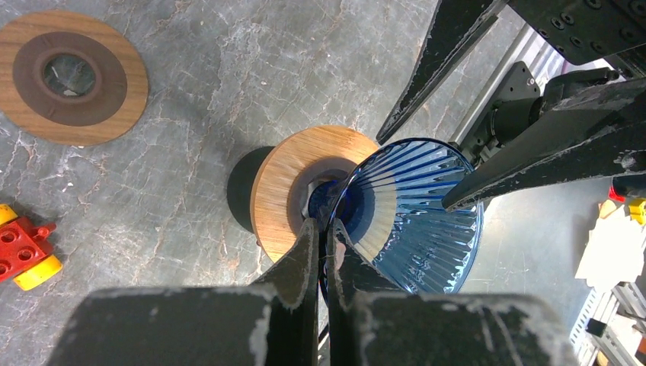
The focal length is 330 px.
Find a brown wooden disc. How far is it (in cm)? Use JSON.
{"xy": [326, 149], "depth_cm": 20.2}
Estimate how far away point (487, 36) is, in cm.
45.8
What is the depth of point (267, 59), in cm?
32.5
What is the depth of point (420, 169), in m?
0.17
